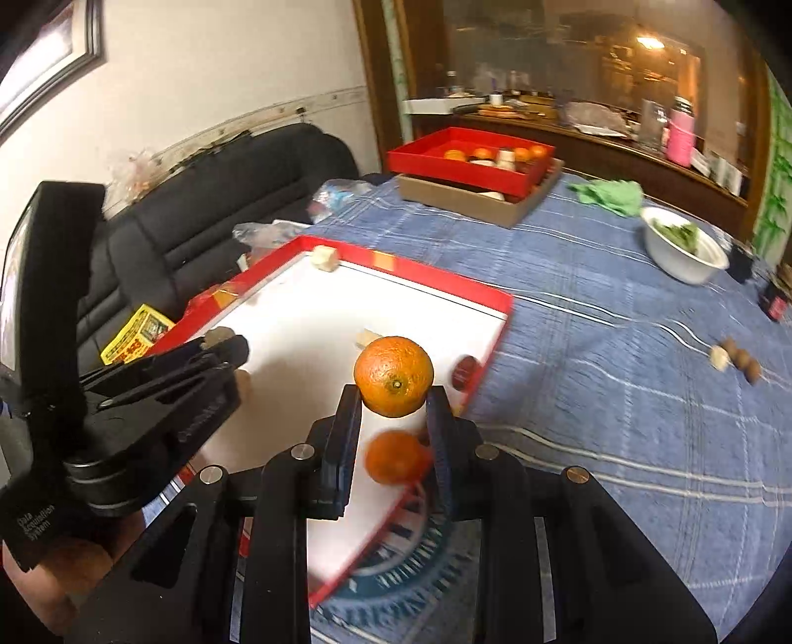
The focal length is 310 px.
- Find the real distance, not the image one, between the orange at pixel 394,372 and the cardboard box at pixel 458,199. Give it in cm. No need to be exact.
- 36 cm
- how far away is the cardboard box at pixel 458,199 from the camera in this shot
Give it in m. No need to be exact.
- 0.40 m
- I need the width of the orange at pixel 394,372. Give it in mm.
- 31 mm
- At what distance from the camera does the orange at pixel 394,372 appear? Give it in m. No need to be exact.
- 0.11 m
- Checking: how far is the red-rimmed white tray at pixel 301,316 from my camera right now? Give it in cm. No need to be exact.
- 28 cm
